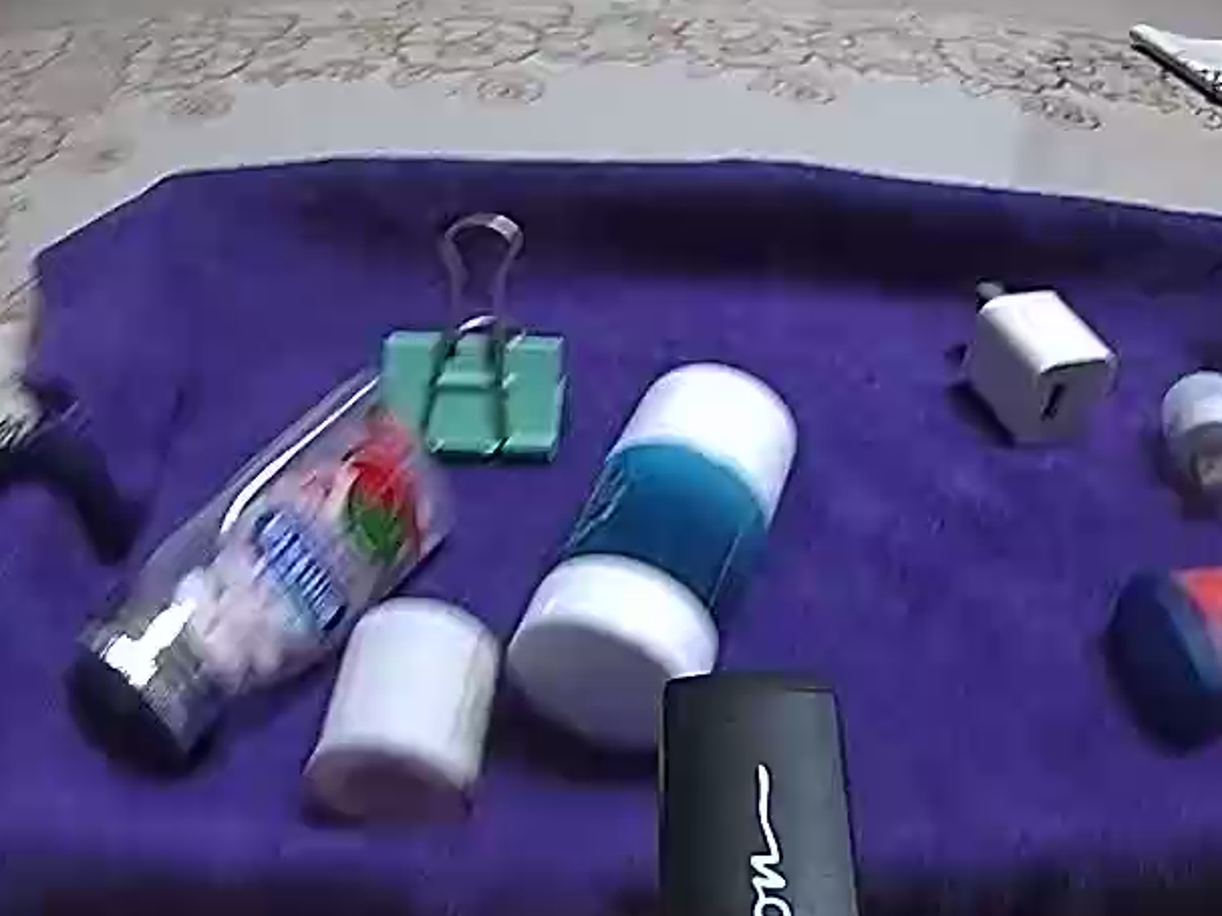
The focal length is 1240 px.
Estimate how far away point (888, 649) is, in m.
0.255
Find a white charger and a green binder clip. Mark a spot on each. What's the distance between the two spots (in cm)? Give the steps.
White charger: pixel (1043, 365), depth ≈ 28.6 cm
Green binder clip: pixel (480, 385), depth ≈ 27.1 cm
Gap across the image ≈ 13.1 cm
Depth gap = 28.6 - 27.1 = 1.5 cm
Total distance = √(gap across the image² + depth gap²) = √(13.1² + 1.5²) = 13.2 cm
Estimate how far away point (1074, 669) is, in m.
0.258
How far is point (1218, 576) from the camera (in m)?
0.257
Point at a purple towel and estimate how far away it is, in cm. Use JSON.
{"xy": [906, 858], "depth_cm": 18.7}
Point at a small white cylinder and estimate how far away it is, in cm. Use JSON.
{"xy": [403, 707], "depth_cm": 19.9}
